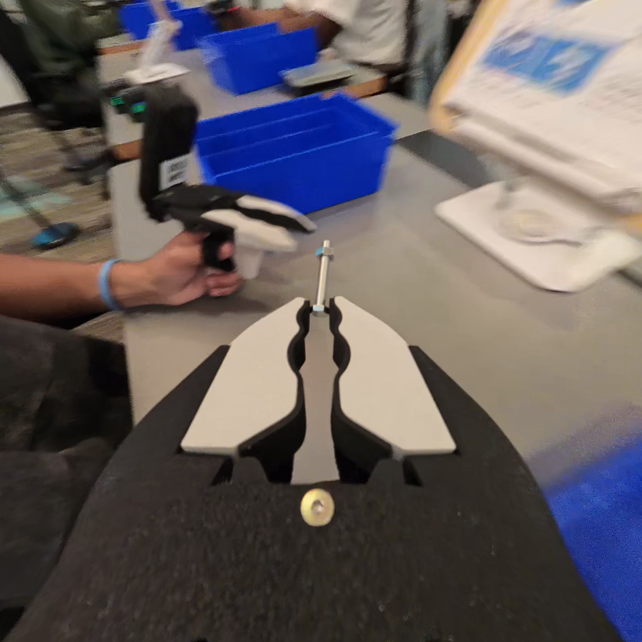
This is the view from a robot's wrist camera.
Looking through the camera, the bench near <451, 347> is about 30 centimeters away.
The range from the camera to the white stand near <542, 250> is 37 centimeters.
The real-world distance between the light blue wristband near <105, 285> and the white stand near <542, 250> is approximately 57 centimeters.
Of the light blue wristband near <105, 285> and the bolt near <322, 278>, the one sitting further away is the light blue wristband.
